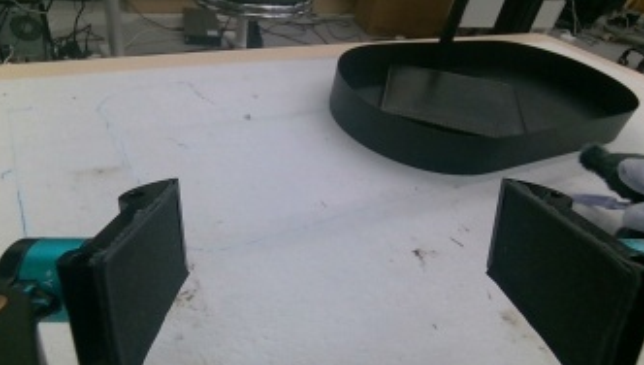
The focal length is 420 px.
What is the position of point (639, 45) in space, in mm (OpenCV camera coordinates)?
(2286, -985, 3184)

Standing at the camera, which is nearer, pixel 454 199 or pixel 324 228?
pixel 324 228

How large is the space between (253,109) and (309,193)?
101 millimetres

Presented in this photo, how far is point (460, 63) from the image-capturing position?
1.460 ft

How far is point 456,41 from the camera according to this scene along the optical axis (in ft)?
1.417

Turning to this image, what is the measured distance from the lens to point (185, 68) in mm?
350

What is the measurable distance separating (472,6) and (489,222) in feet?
7.217

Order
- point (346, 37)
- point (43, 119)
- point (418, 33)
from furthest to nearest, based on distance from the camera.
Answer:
point (418, 33) → point (346, 37) → point (43, 119)

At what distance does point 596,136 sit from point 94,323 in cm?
38.6

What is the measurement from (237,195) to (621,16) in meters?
4.625

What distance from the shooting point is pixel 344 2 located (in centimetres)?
279.8

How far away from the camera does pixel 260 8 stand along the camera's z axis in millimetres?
1009

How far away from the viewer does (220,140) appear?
0.272 m

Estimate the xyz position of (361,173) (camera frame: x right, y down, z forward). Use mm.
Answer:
(25, -5, 270)

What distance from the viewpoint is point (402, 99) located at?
340mm

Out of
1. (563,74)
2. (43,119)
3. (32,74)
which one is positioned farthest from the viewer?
(563,74)

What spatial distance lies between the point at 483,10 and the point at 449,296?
7.462ft

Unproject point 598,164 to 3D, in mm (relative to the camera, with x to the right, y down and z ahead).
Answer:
(176, -11, 276)

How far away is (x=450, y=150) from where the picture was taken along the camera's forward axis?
276 mm

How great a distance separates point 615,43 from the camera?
343.8cm

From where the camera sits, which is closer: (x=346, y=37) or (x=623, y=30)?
(x=346, y=37)

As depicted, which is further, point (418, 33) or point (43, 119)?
point (418, 33)

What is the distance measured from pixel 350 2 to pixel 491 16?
98.1cm
